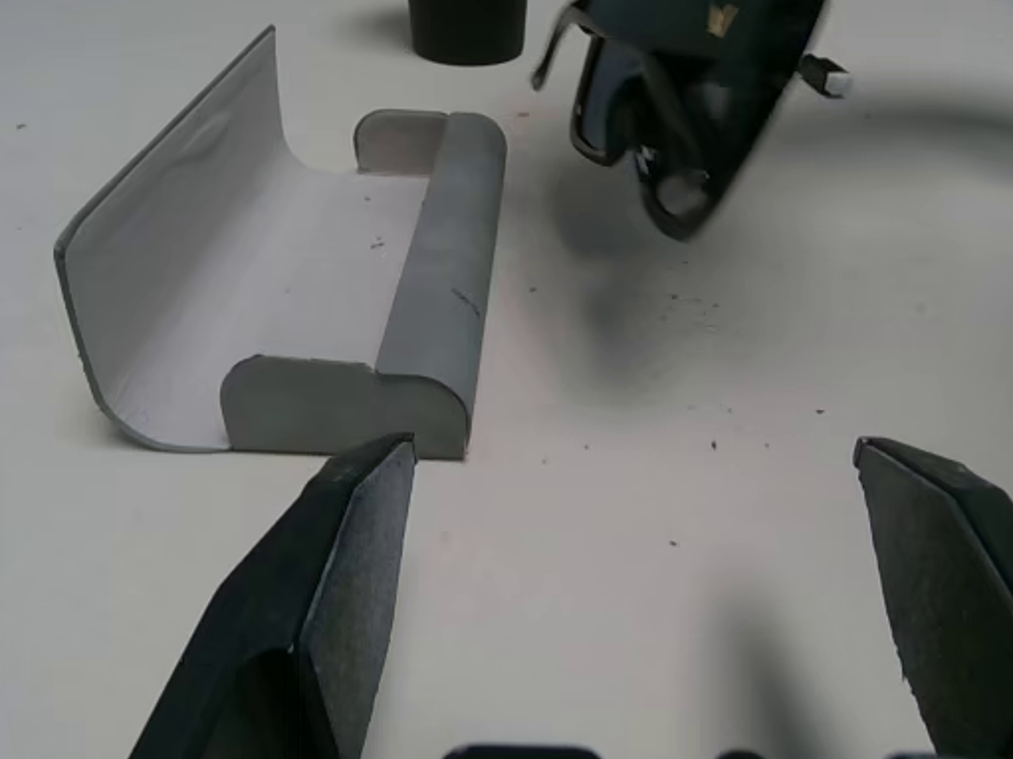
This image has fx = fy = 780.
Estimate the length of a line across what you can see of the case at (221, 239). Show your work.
Physical size ≈ 9.9 cm
Opposite edges: (73, 221), (490, 272)
Apparent size = √((490 - 73)² + (272 - 221)²) = 420 px
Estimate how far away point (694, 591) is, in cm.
15.8
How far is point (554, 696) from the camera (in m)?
0.14
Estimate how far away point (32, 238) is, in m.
0.25
